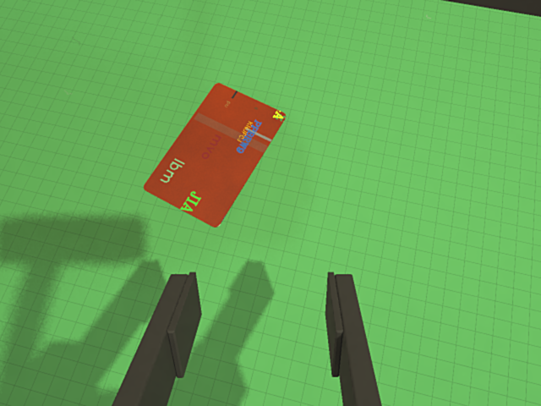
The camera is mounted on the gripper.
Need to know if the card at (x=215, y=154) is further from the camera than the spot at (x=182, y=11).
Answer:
No.
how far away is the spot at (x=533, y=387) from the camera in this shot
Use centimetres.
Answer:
17.9 cm.
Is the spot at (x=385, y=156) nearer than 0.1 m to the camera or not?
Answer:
No.
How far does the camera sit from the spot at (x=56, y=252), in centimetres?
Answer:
22.4 cm.
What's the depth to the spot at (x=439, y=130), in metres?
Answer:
0.228 m.
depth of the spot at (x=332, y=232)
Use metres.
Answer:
0.213 m.
